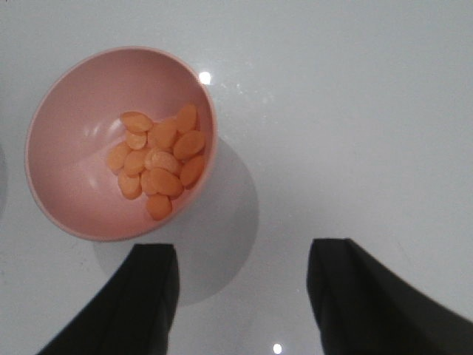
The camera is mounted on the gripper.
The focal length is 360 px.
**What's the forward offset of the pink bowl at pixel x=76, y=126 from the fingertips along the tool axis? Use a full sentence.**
The remaining forward travel before the fingers are even with the pink bowl at pixel x=76, y=126 is 163 mm.

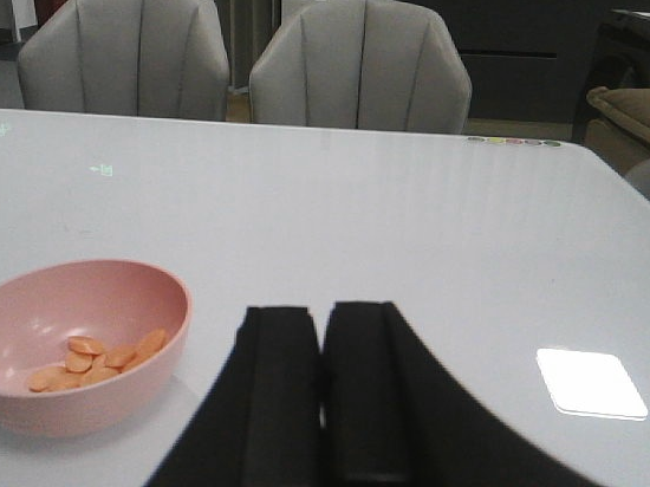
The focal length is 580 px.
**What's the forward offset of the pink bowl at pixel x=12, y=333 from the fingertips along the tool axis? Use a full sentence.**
The remaining forward travel before the fingers are even with the pink bowl at pixel x=12, y=333 is 200 mm.

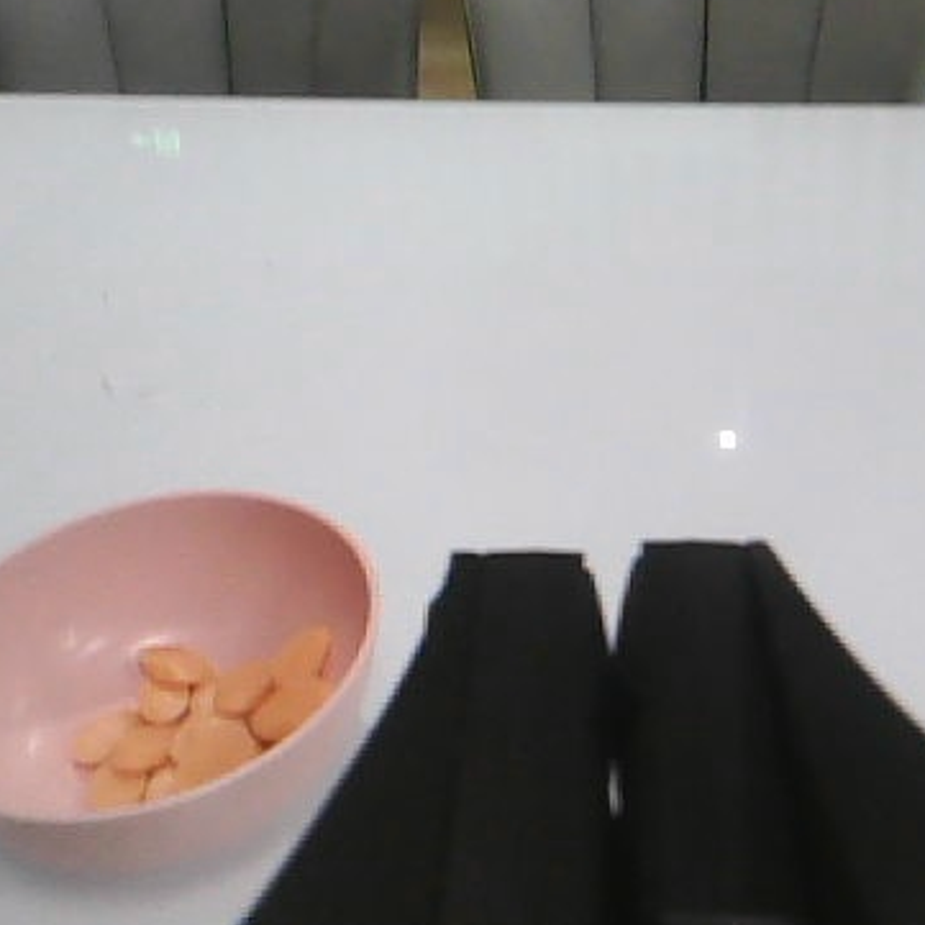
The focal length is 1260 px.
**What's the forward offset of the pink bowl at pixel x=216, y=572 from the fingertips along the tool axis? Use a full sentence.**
The remaining forward travel before the fingers are even with the pink bowl at pixel x=216, y=572 is 266 mm.

